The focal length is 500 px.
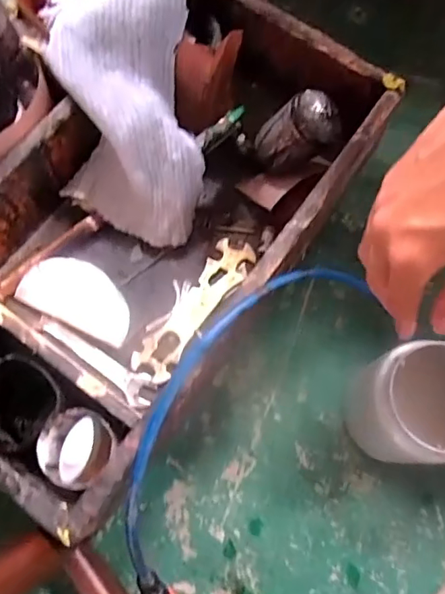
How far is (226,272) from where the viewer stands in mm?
501

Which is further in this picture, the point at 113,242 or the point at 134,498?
the point at 113,242

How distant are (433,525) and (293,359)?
19.3 cm

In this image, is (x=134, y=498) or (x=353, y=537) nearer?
(x=134, y=498)

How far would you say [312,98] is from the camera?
446 mm

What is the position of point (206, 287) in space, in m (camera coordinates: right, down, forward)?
(-0.016, -0.010, 0.496)

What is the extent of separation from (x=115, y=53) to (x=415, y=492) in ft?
1.575

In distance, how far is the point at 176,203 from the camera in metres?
0.476

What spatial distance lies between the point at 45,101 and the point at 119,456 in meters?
0.314

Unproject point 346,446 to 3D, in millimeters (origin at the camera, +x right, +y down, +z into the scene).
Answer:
(117, 140, 475)

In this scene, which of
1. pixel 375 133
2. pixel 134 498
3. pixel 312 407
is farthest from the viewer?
pixel 312 407

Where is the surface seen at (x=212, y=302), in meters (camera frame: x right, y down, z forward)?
(-0.009, 0.005, 0.491)

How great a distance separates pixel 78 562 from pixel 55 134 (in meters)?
0.362

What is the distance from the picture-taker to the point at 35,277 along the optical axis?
47.7cm

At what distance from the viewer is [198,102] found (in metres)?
0.512

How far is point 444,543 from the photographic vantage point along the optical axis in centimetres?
45.2

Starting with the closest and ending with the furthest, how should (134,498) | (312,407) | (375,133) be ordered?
1. (134,498)
2. (375,133)
3. (312,407)

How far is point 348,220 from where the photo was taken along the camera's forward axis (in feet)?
1.795

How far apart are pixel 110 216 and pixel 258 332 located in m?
0.188

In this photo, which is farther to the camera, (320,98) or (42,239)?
(42,239)

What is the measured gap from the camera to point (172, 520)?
453 millimetres

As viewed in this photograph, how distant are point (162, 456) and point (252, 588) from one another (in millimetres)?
136

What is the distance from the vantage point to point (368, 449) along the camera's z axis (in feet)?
1.526
